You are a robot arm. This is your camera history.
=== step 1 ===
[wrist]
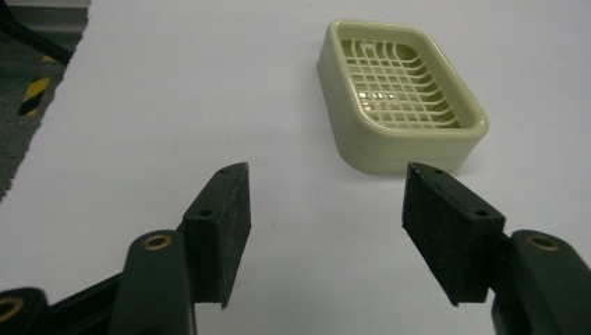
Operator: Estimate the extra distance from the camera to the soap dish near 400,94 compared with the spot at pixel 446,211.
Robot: That's about 5.1 inches.
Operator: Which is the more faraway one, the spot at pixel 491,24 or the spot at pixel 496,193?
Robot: The spot at pixel 491,24 is deeper.
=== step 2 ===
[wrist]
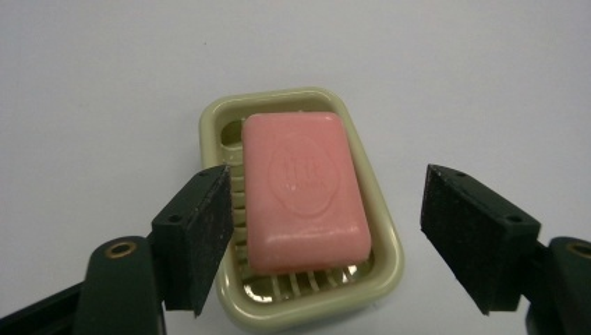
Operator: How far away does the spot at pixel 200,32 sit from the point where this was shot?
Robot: I'd say 9.7 inches.
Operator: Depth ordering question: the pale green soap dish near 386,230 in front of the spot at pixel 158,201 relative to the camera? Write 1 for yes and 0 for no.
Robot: 1
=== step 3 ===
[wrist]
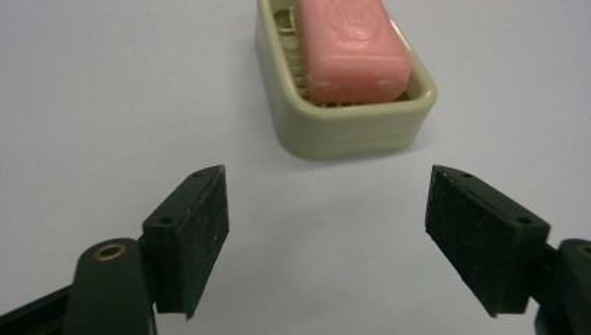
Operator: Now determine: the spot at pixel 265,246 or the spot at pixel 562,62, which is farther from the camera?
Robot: The spot at pixel 562,62 is the farther one.
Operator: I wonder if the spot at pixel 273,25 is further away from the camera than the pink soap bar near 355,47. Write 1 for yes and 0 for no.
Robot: 1
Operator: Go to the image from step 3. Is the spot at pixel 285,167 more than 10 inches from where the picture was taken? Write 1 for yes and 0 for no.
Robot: 0
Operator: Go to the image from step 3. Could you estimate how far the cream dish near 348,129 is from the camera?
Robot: I'd say 5.9 inches.
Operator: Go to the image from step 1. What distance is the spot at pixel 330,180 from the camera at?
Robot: About 6.9 inches from the camera.
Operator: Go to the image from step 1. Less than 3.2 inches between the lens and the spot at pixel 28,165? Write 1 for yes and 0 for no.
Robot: 0
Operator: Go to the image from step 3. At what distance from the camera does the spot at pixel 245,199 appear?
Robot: Somewhere near 5.9 inches.
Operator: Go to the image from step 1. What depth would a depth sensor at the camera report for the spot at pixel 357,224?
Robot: Close to 6.3 inches.
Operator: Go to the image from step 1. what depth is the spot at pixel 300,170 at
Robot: 6.9 inches or so.
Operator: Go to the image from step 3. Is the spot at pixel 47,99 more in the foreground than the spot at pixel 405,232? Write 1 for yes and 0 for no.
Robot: 0
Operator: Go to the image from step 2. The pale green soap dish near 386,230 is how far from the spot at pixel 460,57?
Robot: Approximately 7.7 inches.
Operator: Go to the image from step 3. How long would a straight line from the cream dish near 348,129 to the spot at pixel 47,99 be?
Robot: That's roughly 6.7 inches.
